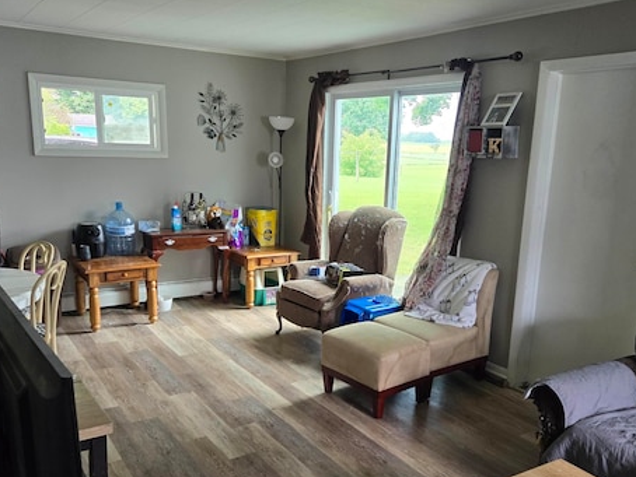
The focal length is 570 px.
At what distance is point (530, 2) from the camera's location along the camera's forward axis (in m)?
3.27

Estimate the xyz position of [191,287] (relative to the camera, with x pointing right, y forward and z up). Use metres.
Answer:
(-1.28, 5.81, -0.50)

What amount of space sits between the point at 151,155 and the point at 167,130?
0.28m

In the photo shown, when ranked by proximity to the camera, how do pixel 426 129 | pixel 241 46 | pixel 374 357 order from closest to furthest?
pixel 374 357 → pixel 426 129 → pixel 241 46

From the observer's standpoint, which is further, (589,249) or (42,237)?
(42,237)

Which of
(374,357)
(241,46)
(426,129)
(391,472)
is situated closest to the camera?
(391,472)

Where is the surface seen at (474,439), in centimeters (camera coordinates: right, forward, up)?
(86, 305, -111)

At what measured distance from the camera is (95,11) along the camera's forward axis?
13.2 ft

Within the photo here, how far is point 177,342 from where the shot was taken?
4.52 metres

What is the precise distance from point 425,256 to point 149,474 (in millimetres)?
2392

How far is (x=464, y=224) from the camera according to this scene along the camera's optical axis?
13.2 ft

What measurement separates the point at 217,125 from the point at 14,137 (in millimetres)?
1774

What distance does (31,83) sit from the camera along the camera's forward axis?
4763mm

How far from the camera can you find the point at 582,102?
3.36 meters

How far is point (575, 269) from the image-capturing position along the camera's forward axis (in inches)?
136

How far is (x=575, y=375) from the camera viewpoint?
101 inches

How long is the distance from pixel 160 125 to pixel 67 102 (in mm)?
783

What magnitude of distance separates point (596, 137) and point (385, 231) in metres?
1.65

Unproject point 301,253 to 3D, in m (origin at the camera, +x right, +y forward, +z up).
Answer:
(-0.16, 5.97, -0.17)

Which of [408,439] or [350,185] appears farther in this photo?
[350,185]

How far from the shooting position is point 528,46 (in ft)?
11.7

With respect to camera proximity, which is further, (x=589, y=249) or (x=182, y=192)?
(x=182, y=192)

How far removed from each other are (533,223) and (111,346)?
10.4 ft
